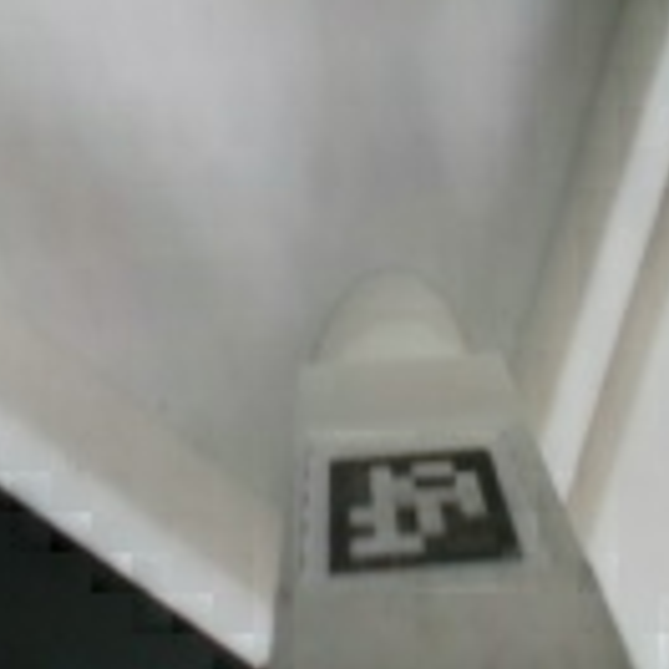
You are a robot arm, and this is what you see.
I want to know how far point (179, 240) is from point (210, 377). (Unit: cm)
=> 1.6 centimetres
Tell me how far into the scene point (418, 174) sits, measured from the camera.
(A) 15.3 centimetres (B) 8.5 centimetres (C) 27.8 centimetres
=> (A) 15.3 centimetres
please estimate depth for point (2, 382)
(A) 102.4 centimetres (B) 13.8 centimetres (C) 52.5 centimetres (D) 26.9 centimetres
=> (B) 13.8 centimetres
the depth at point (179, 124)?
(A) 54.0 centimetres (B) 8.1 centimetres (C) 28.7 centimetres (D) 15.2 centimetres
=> (D) 15.2 centimetres
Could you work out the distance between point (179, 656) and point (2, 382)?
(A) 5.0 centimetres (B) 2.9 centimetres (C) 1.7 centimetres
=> (A) 5.0 centimetres
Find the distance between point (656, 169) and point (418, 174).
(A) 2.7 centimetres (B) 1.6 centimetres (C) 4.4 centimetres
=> (C) 4.4 centimetres
